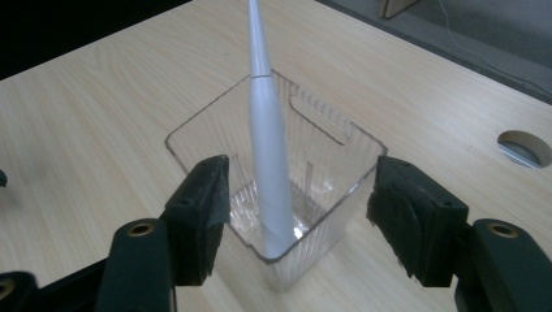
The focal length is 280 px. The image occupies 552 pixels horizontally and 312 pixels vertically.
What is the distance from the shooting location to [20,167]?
0.309 m

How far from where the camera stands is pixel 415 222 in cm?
7.3

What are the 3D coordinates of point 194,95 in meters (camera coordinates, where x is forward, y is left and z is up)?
(0.365, 0.104, 0.079)

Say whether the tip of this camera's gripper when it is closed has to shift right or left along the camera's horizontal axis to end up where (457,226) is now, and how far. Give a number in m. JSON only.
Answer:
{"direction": "right", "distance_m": 0.035}

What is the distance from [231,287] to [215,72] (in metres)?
0.283

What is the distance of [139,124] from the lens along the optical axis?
13.22 inches

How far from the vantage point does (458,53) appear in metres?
1.523

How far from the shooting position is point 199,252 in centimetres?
6.9

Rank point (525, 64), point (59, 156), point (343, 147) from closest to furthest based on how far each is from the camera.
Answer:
point (343, 147) → point (59, 156) → point (525, 64)

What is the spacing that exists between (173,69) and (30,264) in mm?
277

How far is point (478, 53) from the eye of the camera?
151.6 cm

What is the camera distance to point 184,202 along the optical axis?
0.070 metres

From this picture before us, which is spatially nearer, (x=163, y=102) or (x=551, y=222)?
(x=551, y=222)

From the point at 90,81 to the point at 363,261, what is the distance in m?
0.416

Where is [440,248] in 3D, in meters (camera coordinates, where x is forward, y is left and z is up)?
(0.069, -0.041, -0.023)

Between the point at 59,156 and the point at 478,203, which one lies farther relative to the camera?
the point at 59,156

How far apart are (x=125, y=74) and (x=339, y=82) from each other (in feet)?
0.978

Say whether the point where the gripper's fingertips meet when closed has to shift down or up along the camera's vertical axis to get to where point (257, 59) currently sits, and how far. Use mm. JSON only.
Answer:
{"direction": "up", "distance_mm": 75}

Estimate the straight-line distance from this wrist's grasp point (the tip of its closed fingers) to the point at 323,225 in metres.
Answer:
0.050

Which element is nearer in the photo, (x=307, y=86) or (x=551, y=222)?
(x=551, y=222)

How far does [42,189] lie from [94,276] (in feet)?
1.004

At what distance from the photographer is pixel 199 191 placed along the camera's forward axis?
74 mm

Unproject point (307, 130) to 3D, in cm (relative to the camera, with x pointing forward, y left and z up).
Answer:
(20.9, -2.4, 1.9)

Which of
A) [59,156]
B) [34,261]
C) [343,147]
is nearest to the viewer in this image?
[343,147]

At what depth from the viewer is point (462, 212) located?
0.067 metres

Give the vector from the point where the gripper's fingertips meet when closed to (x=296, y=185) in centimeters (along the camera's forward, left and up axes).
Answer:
(16.4, -1.2, -2.0)

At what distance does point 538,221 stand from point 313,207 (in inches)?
7.81
